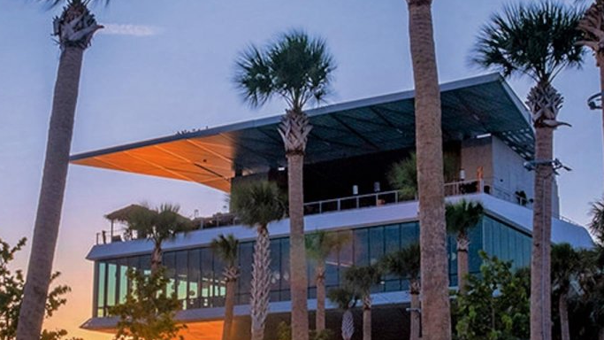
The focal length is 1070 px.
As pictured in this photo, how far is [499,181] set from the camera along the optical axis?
5760 cm

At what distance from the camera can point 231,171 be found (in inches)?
2597

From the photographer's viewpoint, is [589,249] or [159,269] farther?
[589,249]

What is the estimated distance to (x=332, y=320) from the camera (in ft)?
198

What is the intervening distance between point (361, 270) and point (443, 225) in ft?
92.3

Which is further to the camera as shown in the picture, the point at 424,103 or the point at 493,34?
the point at 493,34

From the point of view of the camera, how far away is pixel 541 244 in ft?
88.6

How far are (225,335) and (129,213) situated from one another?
9301mm

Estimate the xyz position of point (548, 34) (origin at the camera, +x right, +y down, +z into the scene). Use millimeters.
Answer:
(6323, -3478, 27417)

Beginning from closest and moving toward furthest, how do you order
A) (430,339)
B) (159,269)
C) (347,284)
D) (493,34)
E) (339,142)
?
1. (430,339)
2. (493,34)
3. (159,269)
4. (347,284)
5. (339,142)

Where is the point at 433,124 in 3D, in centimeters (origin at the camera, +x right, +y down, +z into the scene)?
(242, -83, 1963)

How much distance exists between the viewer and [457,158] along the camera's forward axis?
5843 cm

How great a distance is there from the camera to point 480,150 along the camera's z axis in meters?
57.7

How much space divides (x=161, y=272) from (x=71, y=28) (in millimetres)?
15964

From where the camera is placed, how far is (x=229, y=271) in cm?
4636

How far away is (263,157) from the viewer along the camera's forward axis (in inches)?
2472

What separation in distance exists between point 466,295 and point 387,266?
44.5 ft

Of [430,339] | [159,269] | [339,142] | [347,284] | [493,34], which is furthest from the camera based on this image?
[339,142]

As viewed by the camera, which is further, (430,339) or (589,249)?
(589,249)

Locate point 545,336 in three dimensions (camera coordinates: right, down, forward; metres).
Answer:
(6.13, 4.20, 26.87)

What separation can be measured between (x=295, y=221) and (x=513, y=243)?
27.8 meters

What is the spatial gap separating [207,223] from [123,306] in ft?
87.2

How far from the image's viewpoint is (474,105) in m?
52.9
